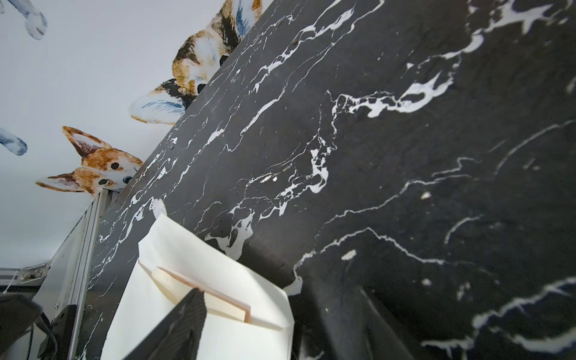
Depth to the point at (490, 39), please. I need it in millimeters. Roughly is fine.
Roughly 100 mm
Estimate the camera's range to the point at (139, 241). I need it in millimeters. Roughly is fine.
Roughly 250 mm
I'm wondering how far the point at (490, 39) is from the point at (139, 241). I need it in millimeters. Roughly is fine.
Roughly 344 mm
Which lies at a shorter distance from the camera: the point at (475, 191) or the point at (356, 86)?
The point at (475, 191)
